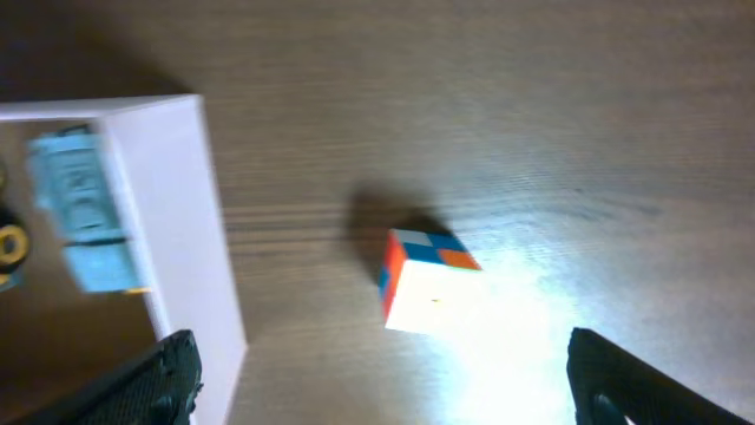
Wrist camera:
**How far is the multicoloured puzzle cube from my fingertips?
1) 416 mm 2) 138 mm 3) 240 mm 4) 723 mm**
2)

